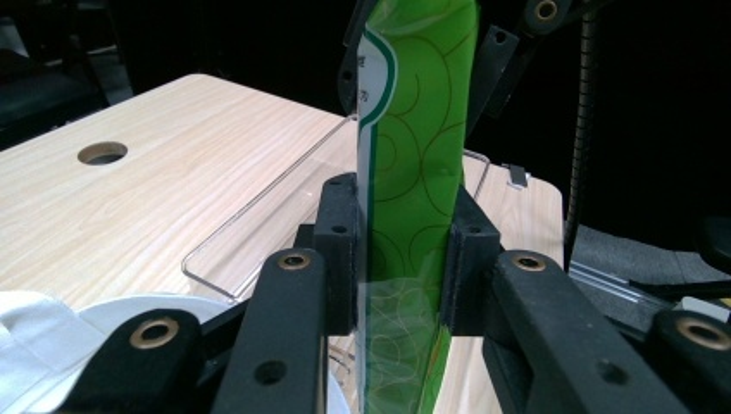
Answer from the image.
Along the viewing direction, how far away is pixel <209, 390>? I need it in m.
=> 0.062
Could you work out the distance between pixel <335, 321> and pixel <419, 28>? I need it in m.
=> 0.064
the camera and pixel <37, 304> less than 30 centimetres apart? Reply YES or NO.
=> YES
